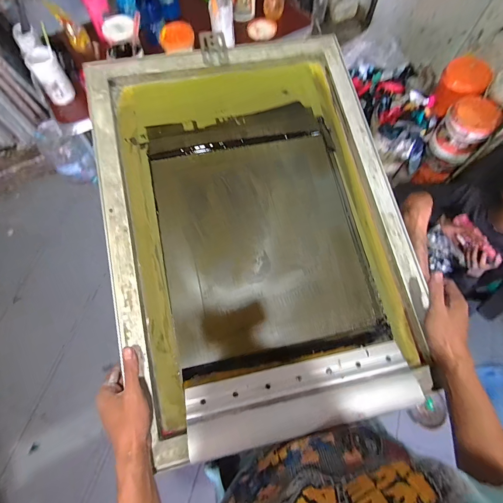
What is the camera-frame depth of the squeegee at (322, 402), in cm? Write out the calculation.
Edge pixels: (187, 428), (429, 368)
Physical span parallel to the image plane ≈ 37.7 cm
Span in the image = √((429 - 187)² + (428 - 368)²) = 249 px
Focal length ≈ 290 px
Depth = focal length · physical span / span in the image = 290 · 37.7 / 249 = 43.9 cm
